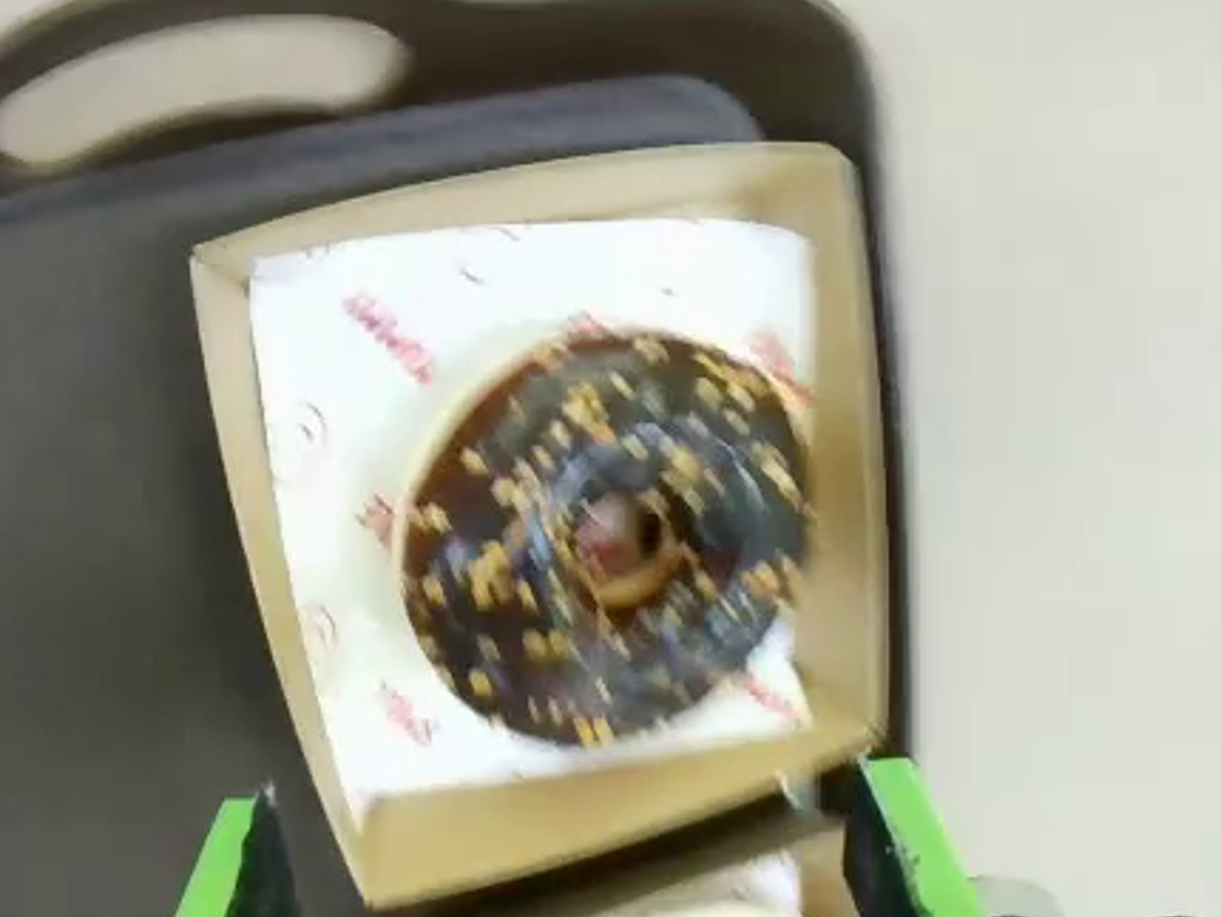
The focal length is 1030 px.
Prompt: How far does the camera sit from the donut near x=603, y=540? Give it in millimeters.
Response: About 213 mm.

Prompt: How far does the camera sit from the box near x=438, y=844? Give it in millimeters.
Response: About 231 mm.

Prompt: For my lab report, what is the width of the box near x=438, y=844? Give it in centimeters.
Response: Maybe 14.0 cm.

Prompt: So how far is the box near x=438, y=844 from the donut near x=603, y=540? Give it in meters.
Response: They're about 0.084 m apart.

